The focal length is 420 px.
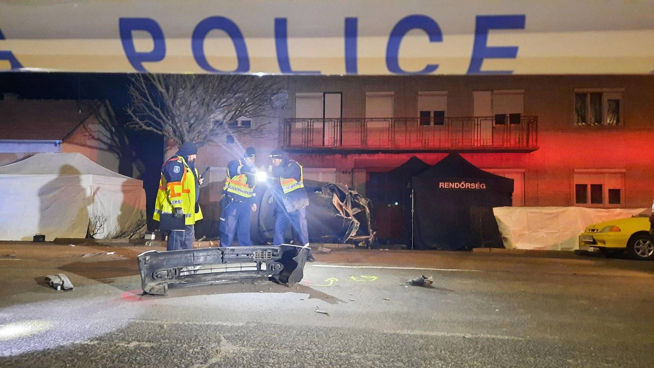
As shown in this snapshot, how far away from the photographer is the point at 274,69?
130 inches

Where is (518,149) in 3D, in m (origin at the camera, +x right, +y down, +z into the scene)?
(7.72, -1.38, 16.81)

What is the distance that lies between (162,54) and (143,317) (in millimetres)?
2611

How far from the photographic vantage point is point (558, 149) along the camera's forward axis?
17141 millimetres

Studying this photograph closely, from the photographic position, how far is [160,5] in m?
3.07

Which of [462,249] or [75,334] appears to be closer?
[75,334]

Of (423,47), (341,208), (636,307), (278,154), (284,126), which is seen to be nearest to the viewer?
(423,47)

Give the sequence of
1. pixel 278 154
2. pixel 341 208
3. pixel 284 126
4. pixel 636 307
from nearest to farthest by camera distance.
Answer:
1. pixel 636 307
2. pixel 278 154
3. pixel 341 208
4. pixel 284 126

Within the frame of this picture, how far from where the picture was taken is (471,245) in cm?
1260

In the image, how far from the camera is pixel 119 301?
4844 millimetres

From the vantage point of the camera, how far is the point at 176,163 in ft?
19.1

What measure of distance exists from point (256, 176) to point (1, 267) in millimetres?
4692

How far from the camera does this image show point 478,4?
9.49 feet

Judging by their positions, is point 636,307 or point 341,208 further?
point 341,208

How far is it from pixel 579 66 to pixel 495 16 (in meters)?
0.79

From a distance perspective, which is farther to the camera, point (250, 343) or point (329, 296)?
point (329, 296)

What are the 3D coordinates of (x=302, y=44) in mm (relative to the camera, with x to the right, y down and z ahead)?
(-181, -1054, 3145)

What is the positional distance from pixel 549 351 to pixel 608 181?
16828 millimetres

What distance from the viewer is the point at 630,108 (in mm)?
17062

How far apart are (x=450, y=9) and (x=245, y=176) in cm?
513

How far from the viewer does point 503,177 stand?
47.1 ft

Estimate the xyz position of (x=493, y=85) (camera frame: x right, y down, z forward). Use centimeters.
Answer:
(693, -410, 1742)

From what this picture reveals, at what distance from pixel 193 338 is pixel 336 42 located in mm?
2742
